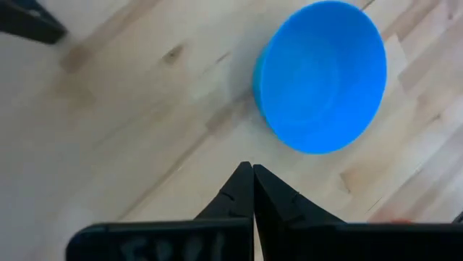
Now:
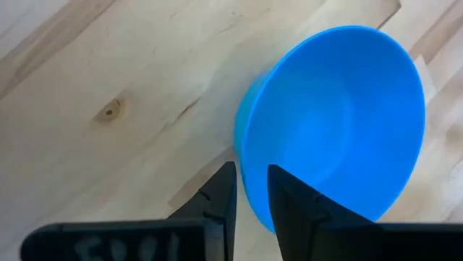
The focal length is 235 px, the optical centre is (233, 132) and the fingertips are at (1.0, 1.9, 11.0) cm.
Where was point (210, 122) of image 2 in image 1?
[236, 69]
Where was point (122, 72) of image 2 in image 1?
[182, 29]
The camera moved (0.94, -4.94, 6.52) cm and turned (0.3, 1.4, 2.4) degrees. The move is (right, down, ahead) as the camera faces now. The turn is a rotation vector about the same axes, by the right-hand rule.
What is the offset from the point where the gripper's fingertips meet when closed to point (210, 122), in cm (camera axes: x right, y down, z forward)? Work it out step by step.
Match in image 1: (236, 69)
Lens distortion: small
Without the rotation = (236, 69) rotated by (-0.3, -1.4, -2.4) degrees = (228, 70)
Disparity in y = 70 - 122 = -52 px
Pixels from centre = 70 - 132 = -62 px
Depth = (focal length · move down - pixels from centre · move ahead) / disparity = (235 · (-4.94) - (-62) · 6.52) / (-52) = (-1160.9 - (-404.24)) / (-52) = -756.66 / (-52) = 14.6 cm
Right of the camera = (x - centre x) · depth / focal length = (210 - 233) · 14.6 / 235 = -1.4 cm
Down from the camera = (y - centre y) · depth / focal length = (122 - 132) · 14.6 / 235 = -0.6 cm
From the fingertips = (right, down, depth) - fingertips = (-1.4, -0.6, 14.6) - (1.0, 1.9, 11.0) = (-2.4, -2.5, 3.6) cm
Between the fingers? no
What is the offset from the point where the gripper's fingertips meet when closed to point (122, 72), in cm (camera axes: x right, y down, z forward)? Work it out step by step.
Match in image 1: (182, 29)
Lens distortion: small
Without the rotation = (182, 29) rotated by (-0.3, -1.4, -2.4) degrees = (172, 32)
Disparity in x = 172 - 122 = 50 px
Pixels from centre = 172 - 233 = -61 px
Depth = (focal length · move right - pixels from centre · move ahead) / disparity = (235 · 0.94 - (-61) · 6.52) / 50 = (220.9 - (-397.72)) / 50 = 618.62 / 50 = 12.4 cm
Right of the camera = (x - centre x) · depth / focal length = (122 - 233) · 12.4 / 235 = -5.9 cm
Down from the camera = (y - centre y) · depth / focal length = (72 - 132) · 12.4 / 235 = -3.2 cm
From the fingertips = (right, down, depth) - fingertips = (-5.9, -3.2, 12.4) - (1.0, 1.9, 11.0) = (-6.9, -5.1, 1.4) cm
Between the fingers? no
